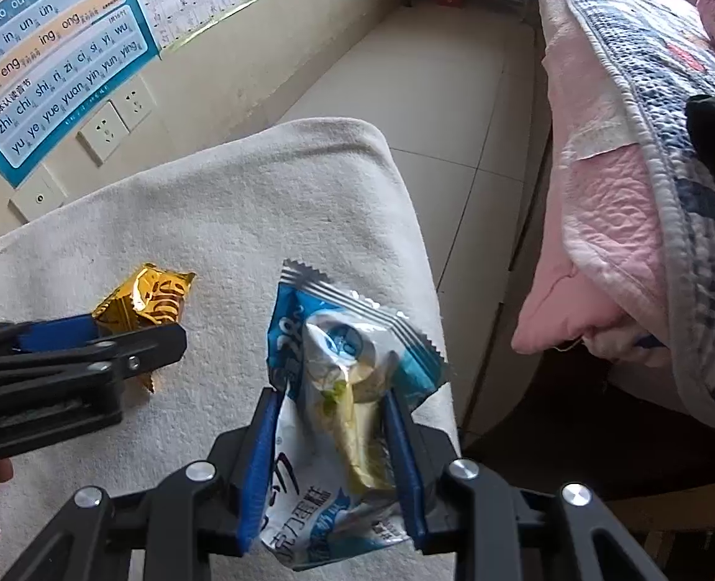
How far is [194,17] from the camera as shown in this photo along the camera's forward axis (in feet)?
2.060

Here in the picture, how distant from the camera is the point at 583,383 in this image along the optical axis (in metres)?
0.234

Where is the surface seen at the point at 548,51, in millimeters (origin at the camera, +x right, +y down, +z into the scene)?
(312, -382, 468)

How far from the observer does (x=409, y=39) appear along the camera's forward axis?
1321 millimetres

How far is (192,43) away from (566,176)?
0.807 metres

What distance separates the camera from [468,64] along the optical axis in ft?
3.873

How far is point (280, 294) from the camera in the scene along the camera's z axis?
12.1cm

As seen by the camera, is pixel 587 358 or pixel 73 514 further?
pixel 587 358

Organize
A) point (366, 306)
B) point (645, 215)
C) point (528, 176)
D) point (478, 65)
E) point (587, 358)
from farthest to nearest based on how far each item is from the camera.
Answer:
point (478, 65)
point (528, 176)
point (587, 358)
point (645, 215)
point (366, 306)

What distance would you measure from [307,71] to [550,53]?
86.6 cm

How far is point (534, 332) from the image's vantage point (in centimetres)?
22.8

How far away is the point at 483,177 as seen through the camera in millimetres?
860

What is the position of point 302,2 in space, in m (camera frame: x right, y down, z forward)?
(-0.153, -0.903, 0.940)

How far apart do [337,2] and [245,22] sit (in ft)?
1.733

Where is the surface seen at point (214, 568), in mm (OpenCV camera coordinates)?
(-60, 120, 124)

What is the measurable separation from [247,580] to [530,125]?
1157 millimetres

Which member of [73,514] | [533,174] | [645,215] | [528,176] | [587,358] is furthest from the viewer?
[528,176]

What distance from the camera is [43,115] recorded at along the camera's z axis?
1.377 feet

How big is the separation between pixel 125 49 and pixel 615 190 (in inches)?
30.75

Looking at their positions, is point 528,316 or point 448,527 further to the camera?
point 528,316

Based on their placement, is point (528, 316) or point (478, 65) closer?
point (528, 316)

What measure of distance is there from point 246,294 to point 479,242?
655mm

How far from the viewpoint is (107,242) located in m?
0.230
